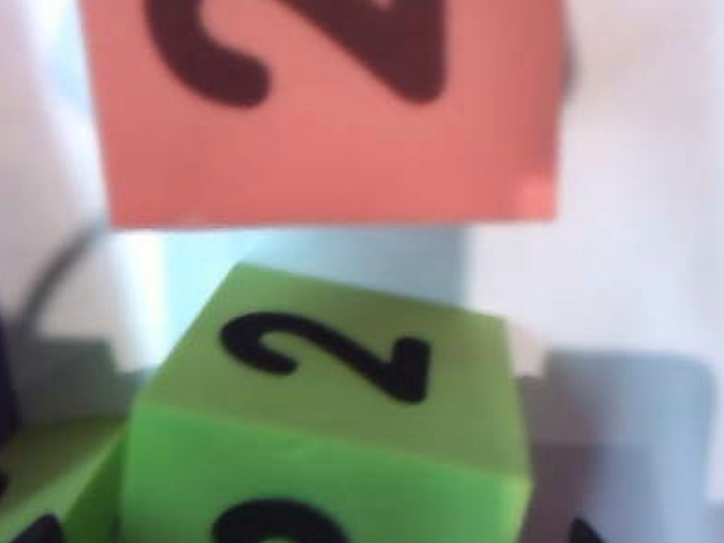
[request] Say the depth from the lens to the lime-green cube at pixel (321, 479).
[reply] Around 4.1 in.
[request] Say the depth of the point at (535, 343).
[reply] Around 5.9 in.
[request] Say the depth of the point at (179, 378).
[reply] Around 4.3 in.
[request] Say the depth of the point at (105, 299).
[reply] Around 6.1 in.
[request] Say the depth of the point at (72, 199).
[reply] Around 5.9 in.
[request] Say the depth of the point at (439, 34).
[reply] Around 3.3 in.
